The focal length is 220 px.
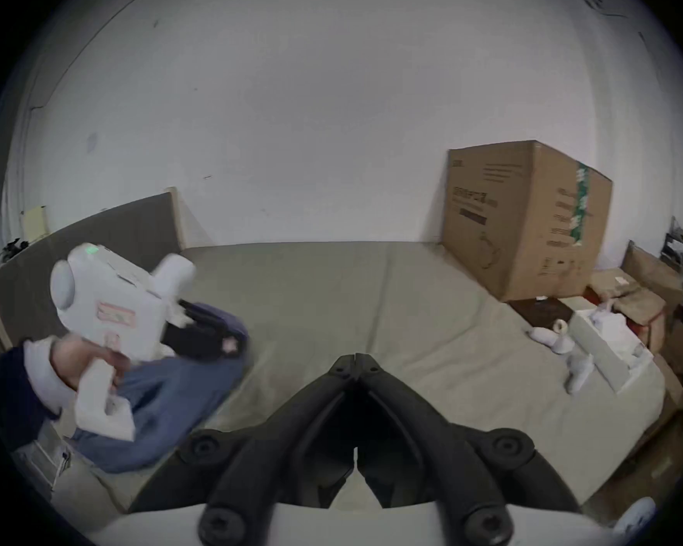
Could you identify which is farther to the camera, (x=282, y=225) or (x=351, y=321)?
(x=282, y=225)

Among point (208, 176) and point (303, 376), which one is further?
point (208, 176)

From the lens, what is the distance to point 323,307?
0.577 meters

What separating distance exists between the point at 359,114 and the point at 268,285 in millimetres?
861

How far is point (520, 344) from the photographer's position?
1.292 feet

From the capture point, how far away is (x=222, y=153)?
0.939m

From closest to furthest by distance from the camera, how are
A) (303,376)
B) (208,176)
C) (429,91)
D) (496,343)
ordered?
(303,376)
(496,343)
(429,91)
(208,176)

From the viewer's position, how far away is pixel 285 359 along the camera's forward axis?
16.31 inches

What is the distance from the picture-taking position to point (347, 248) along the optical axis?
100.4 centimetres

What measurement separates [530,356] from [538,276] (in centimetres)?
31.4

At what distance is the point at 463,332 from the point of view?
0.459m

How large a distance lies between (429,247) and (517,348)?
0.714 m

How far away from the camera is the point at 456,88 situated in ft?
2.412

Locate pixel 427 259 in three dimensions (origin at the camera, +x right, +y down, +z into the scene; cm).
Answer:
(36.2, -5.4, 87.8)

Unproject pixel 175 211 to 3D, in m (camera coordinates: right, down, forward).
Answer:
(-0.993, -0.355, 1.040)

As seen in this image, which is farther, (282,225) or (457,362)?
(282,225)

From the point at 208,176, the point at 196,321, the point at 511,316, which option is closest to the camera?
the point at 196,321

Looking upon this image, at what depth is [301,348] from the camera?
442 mm

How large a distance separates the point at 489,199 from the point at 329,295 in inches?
25.03

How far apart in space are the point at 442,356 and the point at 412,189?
2.793 ft

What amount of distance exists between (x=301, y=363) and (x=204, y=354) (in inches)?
8.15

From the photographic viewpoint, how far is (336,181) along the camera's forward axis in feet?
3.279

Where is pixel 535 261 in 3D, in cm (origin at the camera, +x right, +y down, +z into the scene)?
(58.8, -3.3, 49.6)
